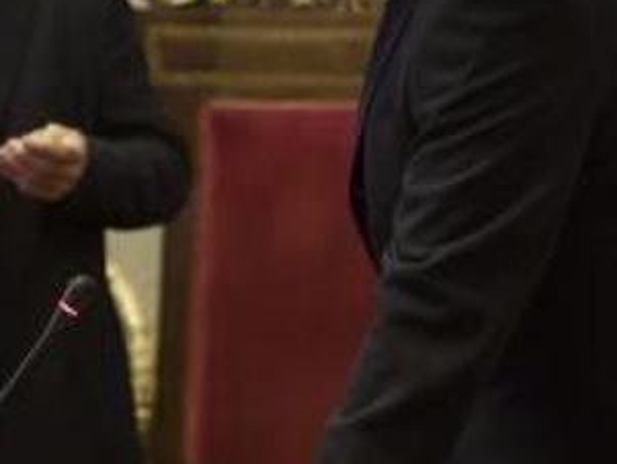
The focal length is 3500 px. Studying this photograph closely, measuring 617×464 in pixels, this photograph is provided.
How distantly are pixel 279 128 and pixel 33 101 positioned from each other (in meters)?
1.01

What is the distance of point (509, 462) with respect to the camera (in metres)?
2.90

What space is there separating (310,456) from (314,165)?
0.44 m

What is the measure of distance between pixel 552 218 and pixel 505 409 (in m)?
0.20

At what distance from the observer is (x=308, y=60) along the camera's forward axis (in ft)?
18.9

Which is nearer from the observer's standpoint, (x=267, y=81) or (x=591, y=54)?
(x=591, y=54)

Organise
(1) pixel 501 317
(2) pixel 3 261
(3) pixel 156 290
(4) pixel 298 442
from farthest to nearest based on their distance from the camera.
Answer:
(3) pixel 156 290, (4) pixel 298 442, (2) pixel 3 261, (1) pixel 501 317

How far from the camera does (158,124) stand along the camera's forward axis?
4.40 m

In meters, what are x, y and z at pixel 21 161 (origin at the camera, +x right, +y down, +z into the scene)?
(-0.34, -0.08, 4.08)

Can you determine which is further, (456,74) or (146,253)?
(146,253)

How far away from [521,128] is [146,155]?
61.4 inches

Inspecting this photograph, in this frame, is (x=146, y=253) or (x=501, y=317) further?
(x=146, y=253)

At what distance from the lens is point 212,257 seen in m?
5.31

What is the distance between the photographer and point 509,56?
110 inches

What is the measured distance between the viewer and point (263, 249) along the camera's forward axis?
5299 mm

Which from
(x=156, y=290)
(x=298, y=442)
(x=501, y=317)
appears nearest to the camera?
(x=501, y=317)

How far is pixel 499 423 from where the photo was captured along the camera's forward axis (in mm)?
2903

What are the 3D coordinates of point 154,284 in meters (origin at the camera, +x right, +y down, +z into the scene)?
(-0.30, 0.10, 6.78)

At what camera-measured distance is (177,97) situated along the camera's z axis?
5.82 m

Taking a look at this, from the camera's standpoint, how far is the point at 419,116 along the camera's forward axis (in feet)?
9.29

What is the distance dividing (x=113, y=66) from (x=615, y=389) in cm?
165

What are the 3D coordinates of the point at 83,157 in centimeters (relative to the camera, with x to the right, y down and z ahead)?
(-27, -9, 416)

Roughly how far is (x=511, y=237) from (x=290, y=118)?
2.56 m
